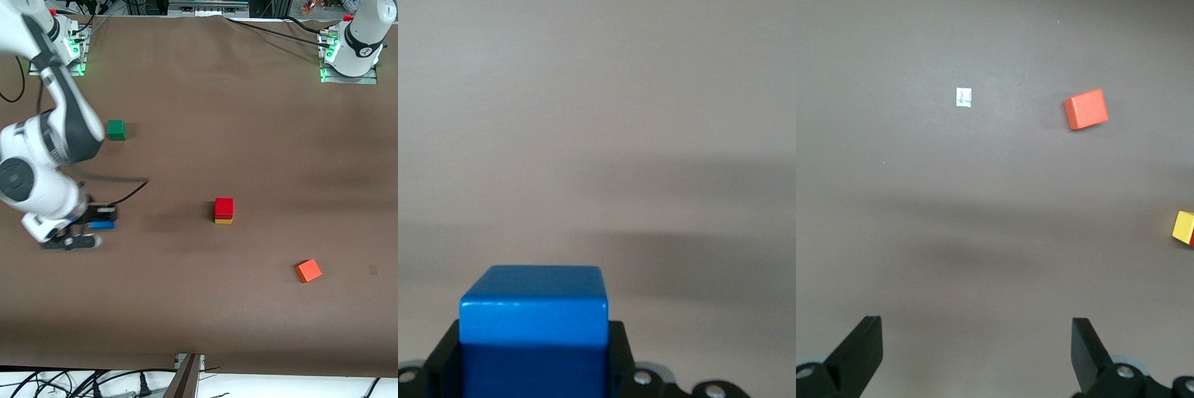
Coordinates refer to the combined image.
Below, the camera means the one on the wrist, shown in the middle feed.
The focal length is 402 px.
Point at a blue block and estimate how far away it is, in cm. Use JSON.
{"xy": [534, 362], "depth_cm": 13.6}
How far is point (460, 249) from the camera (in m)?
0.336
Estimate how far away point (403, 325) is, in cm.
35.8
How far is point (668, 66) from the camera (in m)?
0.288
